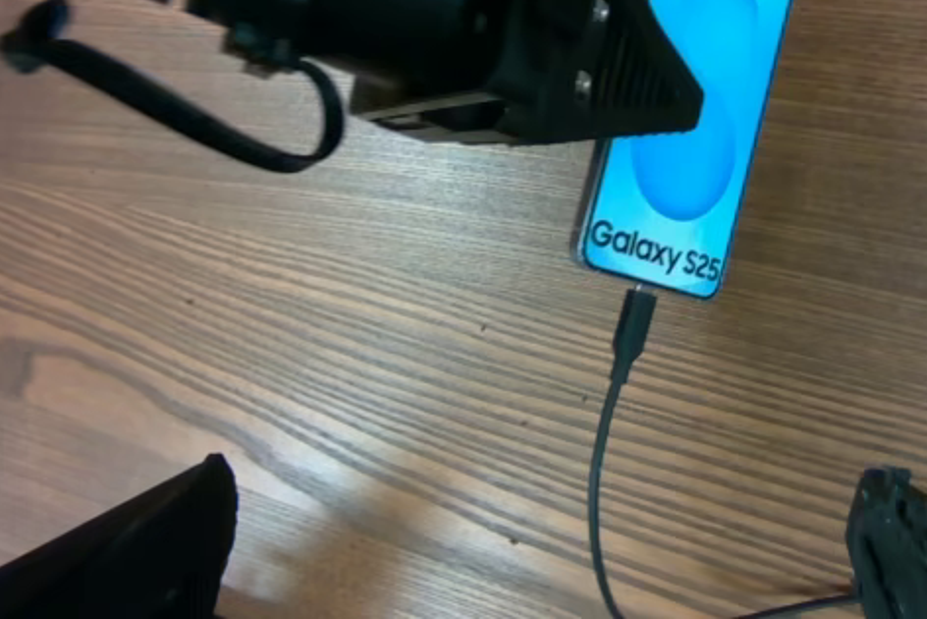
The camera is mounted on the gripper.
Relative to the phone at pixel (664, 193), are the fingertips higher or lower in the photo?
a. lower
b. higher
a. lower
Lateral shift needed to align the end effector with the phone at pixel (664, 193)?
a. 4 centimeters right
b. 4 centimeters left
a. 4 centimeters right
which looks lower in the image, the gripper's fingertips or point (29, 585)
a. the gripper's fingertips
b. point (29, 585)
b. point (29, 585)
